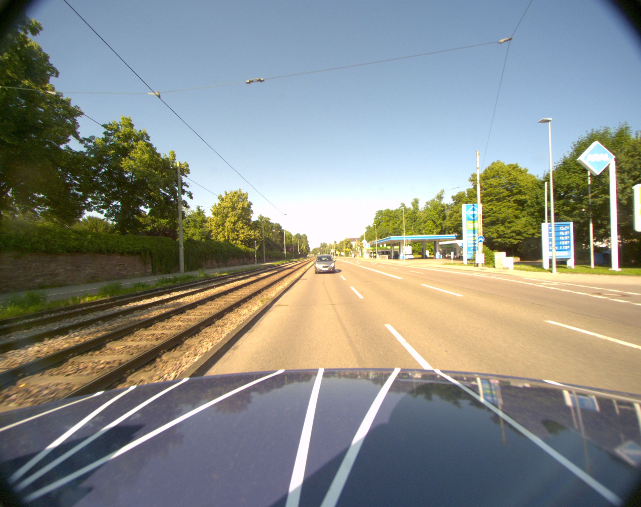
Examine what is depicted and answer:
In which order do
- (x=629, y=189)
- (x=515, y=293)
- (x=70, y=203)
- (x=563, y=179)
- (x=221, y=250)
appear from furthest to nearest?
(x=221, y=250) → (x=563, y=179) → (x=70, y=203) → (x=629, y=189) → (x=515, y=293)

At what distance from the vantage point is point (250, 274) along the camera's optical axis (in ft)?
73.4

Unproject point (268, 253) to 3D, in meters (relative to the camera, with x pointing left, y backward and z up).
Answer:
(13.24, -55.83, 0.57)

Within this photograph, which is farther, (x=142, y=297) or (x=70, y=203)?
(x=70, y=203)

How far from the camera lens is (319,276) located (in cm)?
1754

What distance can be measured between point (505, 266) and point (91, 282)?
28.8 meters

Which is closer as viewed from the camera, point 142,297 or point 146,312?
point 146,312

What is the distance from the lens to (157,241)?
18.6 m

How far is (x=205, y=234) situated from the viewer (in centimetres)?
4651

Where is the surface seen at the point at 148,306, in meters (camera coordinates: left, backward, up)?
(6.71, -8.69, -1.94)

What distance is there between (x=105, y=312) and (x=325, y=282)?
9.52 m

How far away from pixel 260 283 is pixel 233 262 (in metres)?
21.9

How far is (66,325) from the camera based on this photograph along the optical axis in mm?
6324

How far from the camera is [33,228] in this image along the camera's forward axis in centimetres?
1083

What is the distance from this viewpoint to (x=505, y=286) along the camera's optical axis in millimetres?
11119

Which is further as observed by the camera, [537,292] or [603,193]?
[603,193]

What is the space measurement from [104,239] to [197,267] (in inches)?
414

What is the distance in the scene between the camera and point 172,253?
1988 centimetres

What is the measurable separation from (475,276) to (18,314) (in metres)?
22.2

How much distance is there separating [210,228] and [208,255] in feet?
72.3

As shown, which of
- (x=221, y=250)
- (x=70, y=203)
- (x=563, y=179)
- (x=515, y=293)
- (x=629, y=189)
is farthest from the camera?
(x=221, y=250)

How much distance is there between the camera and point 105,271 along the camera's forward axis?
14.2m

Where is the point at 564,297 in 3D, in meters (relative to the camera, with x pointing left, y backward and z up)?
(-9.09, -8.43, -1.54)
